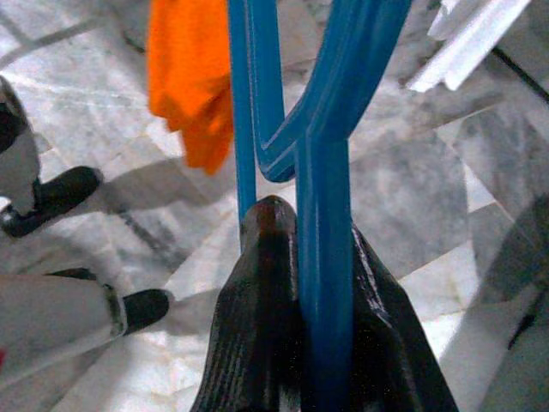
Relative to the camera, the spot at 374,196 sits at a depth of 80.3 centimeters.
The spot at 322,206 has a depth from the camera of 5.7 centimeters.
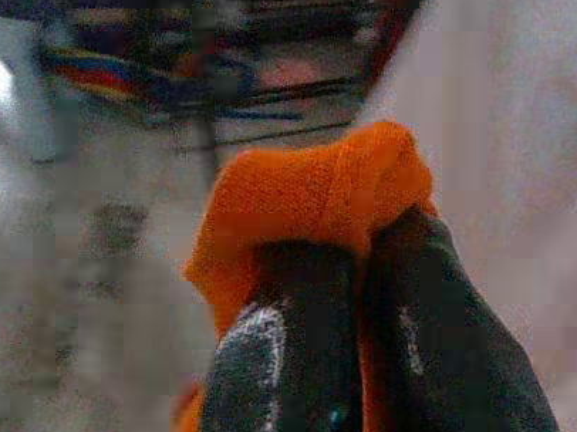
Relative to the camera, the spot at 266,191 sits at a depth of 7.4 centimeters.
The spot at 43,70 has a depth from the camera of 114.4 centimeters.
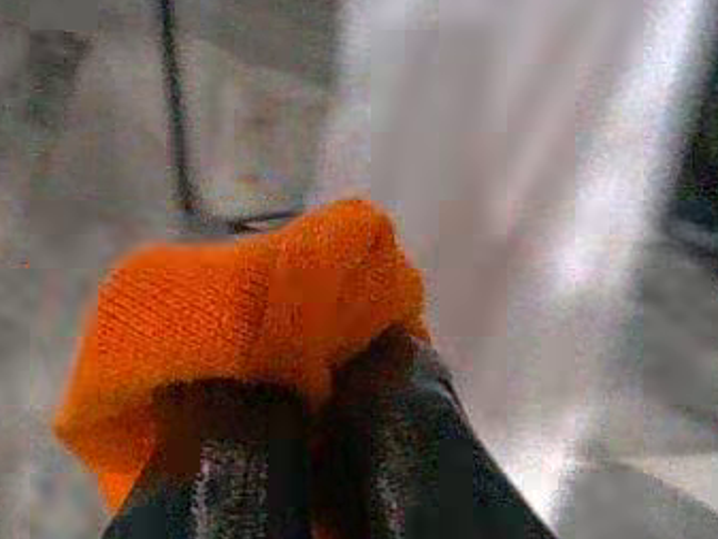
Relative to the camera, the spot at 663,452 sits at a depth of 86.5 centimeters.
The spot at 442,425 has a depth from the camera of 7.1 centimeters.
